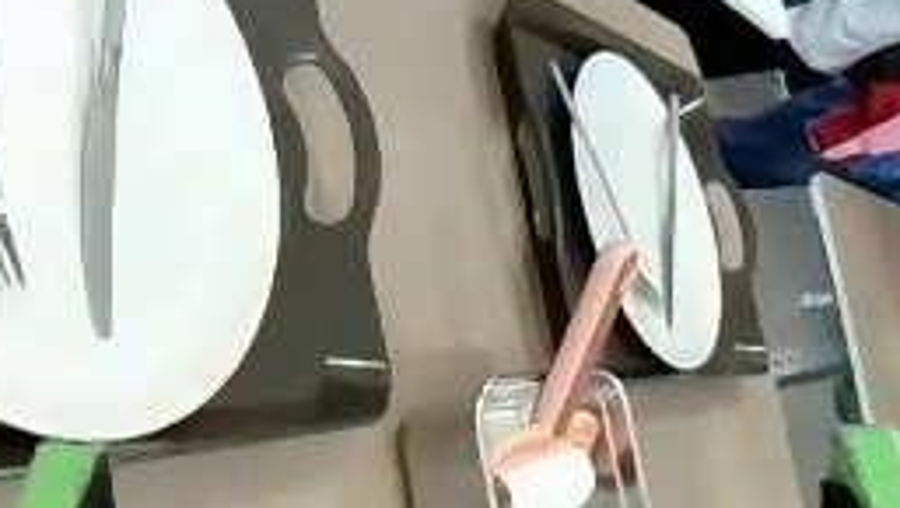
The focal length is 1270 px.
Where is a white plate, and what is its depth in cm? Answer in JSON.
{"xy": [621, 110], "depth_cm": 100.4}
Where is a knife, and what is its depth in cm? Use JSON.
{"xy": [99, 120], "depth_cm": 50.1}
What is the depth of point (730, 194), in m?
1.211
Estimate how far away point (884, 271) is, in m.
2.302
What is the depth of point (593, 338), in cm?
66.0
